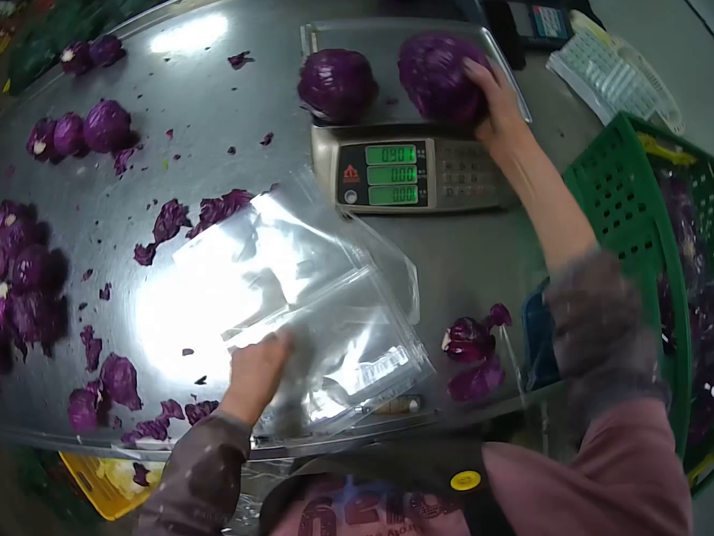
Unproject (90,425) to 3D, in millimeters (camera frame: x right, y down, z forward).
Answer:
(-497, 292, 417)

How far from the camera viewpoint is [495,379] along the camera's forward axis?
0.461 metres

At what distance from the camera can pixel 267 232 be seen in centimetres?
49.4

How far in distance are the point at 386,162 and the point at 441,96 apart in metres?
0.171

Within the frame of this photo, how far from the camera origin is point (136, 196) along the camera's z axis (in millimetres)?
514

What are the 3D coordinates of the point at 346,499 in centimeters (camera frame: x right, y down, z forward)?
(-0.3, 18.7, 22.1)

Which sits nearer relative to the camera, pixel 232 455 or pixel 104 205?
pixel 232 455

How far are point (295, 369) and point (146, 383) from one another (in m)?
0.274

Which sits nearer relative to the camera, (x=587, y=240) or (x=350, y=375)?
(x=587, y=240)

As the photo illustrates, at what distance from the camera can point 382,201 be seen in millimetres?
483

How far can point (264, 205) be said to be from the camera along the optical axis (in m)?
0.495

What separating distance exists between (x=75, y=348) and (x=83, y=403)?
0.123 meters

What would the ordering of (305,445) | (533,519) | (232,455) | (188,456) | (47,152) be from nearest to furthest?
(533,519) → (188,456) → (232,455) → (305,445) → (47,152)

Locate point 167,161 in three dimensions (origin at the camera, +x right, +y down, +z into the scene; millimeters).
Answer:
(-349, -209, 526)

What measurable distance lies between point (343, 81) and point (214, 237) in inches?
12.34

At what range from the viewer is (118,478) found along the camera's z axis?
3.145ft

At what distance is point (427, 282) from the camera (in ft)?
1.621

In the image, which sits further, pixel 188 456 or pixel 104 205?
pixel 104 205

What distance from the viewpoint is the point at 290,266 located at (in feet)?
1.617

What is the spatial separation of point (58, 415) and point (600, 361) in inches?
35.65

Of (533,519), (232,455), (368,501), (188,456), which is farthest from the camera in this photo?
(232,455)

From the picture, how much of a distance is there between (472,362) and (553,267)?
9.03 inches

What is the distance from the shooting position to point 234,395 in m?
0.352
